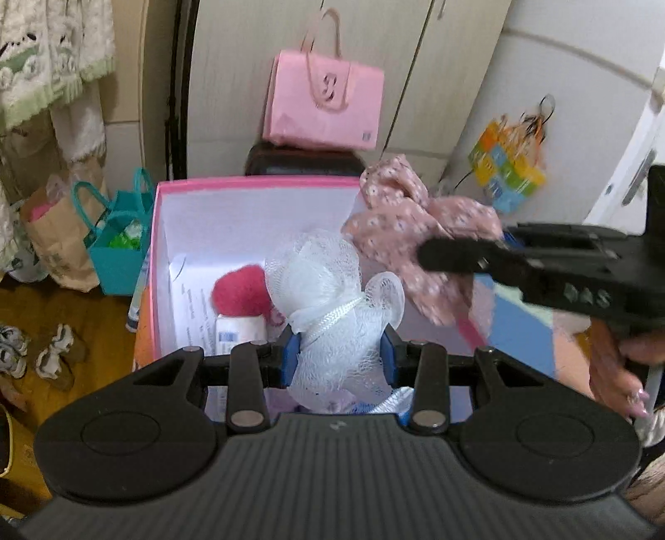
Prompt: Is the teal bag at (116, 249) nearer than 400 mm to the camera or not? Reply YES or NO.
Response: NO

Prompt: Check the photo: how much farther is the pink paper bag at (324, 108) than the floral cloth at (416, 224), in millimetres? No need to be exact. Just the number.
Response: 629

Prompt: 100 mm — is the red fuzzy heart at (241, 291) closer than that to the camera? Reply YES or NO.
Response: NO

